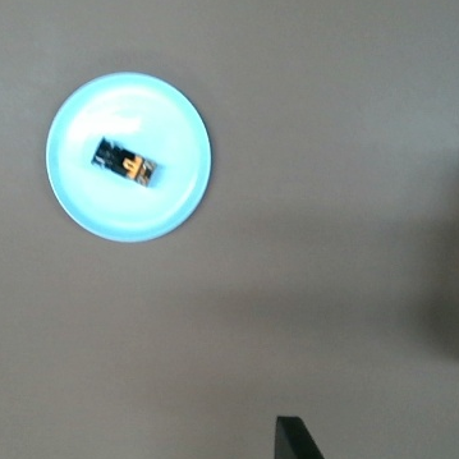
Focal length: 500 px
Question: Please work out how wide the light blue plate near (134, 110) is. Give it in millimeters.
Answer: 185 millimeters

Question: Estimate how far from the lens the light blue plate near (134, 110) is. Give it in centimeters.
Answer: 55.6 centimeters

